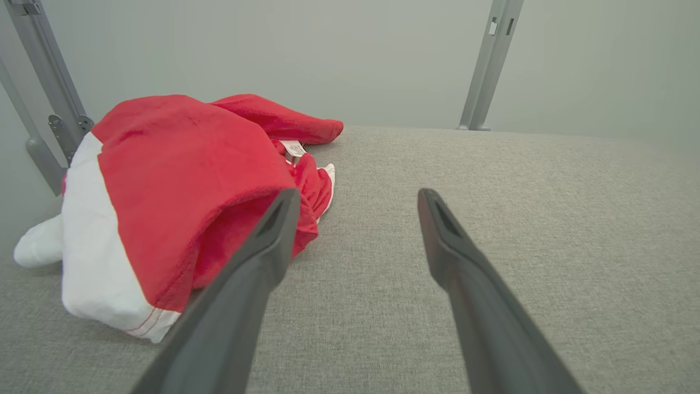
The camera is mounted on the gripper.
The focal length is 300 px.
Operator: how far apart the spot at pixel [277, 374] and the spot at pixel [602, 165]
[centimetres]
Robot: 44.5 centimetres.
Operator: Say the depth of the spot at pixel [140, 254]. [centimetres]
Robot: 17.1 centimetres.
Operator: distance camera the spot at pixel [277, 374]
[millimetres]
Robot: 175 millimetres.
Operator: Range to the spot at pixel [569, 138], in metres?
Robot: 0.468 metres.
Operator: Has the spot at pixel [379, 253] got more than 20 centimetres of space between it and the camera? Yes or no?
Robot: Yes.
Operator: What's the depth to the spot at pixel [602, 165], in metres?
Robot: 0.377 metres.
